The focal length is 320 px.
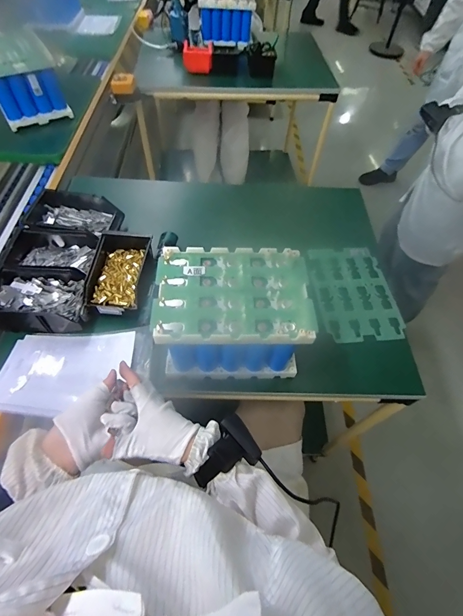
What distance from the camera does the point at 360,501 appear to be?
114.4 centimetres

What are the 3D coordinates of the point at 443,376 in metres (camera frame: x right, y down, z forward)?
(0.991, 0.322, 1.515)

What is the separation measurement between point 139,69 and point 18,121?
67.8 cm

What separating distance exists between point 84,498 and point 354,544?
108.2cm

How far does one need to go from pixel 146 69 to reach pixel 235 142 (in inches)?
19.67

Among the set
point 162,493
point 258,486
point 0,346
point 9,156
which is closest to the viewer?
point 162,493

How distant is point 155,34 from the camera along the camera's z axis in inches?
59.98

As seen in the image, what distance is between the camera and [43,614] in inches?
8.01

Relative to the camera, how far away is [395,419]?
1640 mm

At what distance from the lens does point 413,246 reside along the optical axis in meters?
1.012

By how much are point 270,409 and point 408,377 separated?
0.266 metres

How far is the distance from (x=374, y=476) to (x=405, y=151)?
1.785 m

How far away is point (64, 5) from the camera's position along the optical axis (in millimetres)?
1306

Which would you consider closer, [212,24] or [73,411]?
[73,411]

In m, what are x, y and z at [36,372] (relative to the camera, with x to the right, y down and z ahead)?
(-0.345, 0.114, 0.573)

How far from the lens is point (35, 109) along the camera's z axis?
922mm

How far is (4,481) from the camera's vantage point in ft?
1.172

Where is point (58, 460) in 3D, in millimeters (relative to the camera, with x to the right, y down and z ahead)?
(-204, 180, 382)

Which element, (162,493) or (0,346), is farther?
(0,346)

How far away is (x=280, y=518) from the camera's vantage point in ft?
1.181

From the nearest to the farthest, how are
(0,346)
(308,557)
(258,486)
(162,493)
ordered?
1. (308,557)
2. (162,493)
3. (258,486)
4. (0,346)

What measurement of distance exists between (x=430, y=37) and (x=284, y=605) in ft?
7.086

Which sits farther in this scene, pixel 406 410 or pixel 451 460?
pixel 406 410
